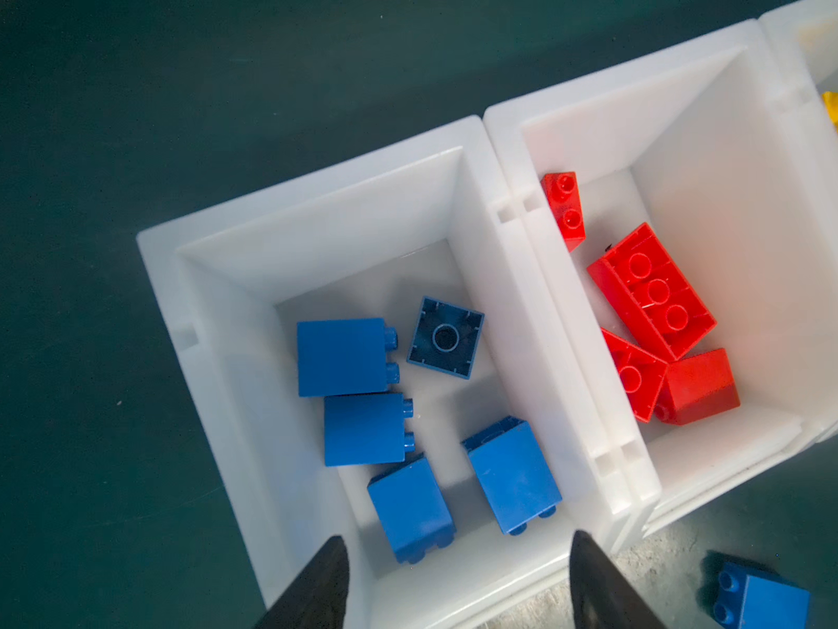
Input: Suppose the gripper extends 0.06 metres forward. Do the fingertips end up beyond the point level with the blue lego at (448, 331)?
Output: No
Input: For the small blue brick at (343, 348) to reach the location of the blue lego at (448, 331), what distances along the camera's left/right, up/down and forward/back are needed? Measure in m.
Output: Right by 0.048 metres, then up by 0.007 metres, then forward by 0.021 metres
